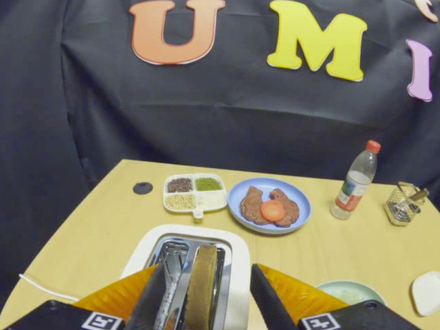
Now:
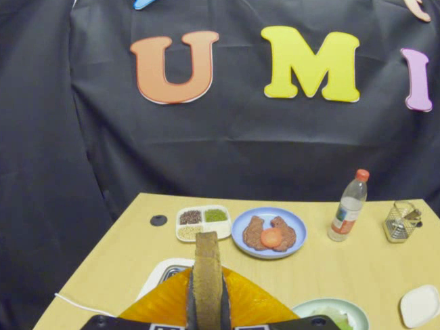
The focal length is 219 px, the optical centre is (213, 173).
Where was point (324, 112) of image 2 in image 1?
[327, 87]
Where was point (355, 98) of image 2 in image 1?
[359, 78]
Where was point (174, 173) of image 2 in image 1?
[162, 139]
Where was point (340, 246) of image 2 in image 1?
[344, 224]
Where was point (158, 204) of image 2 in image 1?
[143, 171]
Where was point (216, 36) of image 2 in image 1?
[222, 3]
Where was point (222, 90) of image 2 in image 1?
[222, 55]
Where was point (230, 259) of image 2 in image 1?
[227, 232]
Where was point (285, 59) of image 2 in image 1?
[292, 31]
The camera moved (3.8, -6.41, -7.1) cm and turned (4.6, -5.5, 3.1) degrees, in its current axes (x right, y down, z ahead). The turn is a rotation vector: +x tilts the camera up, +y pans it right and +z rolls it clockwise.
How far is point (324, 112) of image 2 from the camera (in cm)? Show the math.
In image 1: (327, 87)
Lens distortion: too large to triangulate
Estimated depth ≈ 68.0 cm
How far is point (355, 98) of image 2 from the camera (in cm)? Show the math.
In image 1: (359, 78)
Lens distortion: too large to triangulate
Estimated depth ≈ 62.6 cm
